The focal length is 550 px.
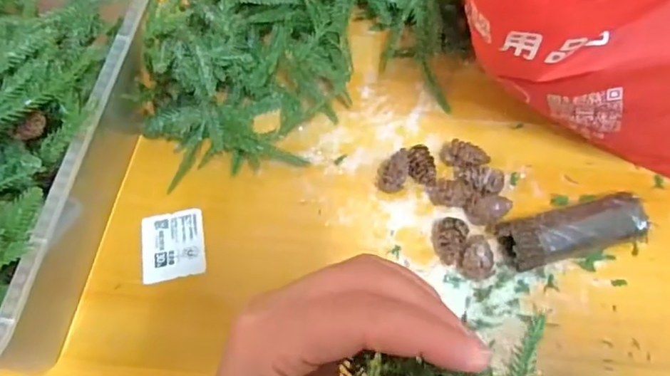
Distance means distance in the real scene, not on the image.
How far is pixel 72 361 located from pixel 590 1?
16.43 inches

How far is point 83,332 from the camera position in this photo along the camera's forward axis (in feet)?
1.35

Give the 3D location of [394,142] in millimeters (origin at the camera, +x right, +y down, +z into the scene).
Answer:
(52, -40, 484)

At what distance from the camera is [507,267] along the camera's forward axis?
41.4 cm

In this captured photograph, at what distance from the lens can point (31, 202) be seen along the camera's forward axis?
29.4cm

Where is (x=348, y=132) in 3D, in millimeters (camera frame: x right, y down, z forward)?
(12, -50, 494)

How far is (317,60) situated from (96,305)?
0.895 feet

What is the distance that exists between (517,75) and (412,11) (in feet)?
0.54

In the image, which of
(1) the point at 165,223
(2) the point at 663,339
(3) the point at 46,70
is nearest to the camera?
(3) the point at 46,70

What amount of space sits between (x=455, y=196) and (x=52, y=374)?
1.068 feet

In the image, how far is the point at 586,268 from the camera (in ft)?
1.37

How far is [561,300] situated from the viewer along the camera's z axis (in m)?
0.40

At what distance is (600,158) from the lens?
0.47 meters

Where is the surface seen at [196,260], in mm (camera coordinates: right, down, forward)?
(-110, 57, 439)

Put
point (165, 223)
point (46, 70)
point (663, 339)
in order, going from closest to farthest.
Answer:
1. point (46, 70)
2. point (663, 339)
3. point (165, 223)

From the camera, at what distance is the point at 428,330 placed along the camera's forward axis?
0.17 metres

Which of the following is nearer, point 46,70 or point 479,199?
point 46,70

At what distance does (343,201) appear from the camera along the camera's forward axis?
45.4 centimetres

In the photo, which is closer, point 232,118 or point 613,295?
point 613,295

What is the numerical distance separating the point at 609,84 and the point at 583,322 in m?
0.17

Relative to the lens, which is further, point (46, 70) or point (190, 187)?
point (190, 187)

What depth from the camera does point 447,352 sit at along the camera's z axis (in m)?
0.17

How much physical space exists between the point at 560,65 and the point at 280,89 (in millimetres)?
247
